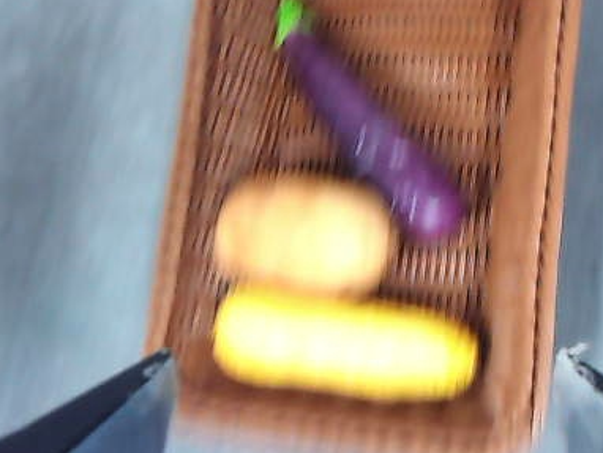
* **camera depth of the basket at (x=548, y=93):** 31.6 cm.
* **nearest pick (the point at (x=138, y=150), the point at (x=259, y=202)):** The point at (x=259, y=202).
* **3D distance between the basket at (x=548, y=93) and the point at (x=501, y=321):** 10.9 cm.
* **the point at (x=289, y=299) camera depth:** 35.4 cm.
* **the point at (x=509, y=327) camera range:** 32.0 cm.
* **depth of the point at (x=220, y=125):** 37.9 cm.
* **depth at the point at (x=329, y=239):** 32.7 cm.
